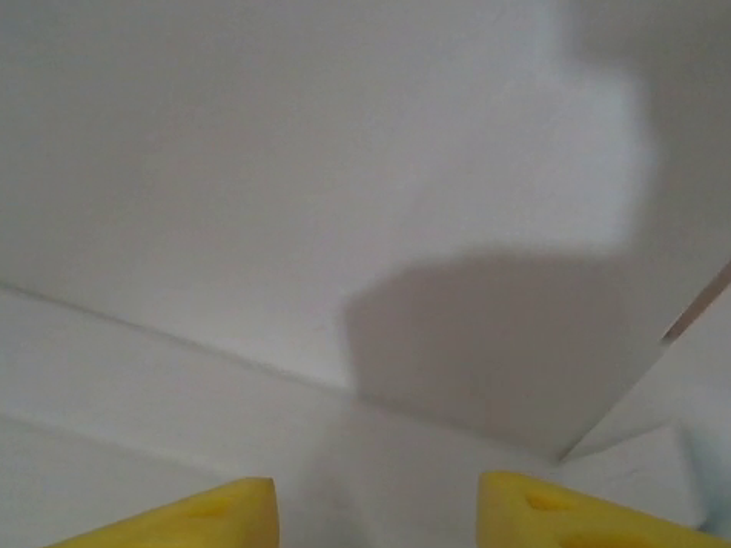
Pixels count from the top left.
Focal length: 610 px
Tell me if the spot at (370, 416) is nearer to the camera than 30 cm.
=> Yes.
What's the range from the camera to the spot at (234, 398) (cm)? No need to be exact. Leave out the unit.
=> 14
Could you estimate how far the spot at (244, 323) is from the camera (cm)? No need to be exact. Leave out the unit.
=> 16
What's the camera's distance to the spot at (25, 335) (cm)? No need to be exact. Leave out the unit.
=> 13
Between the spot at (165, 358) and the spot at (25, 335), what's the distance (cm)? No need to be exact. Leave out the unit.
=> 3
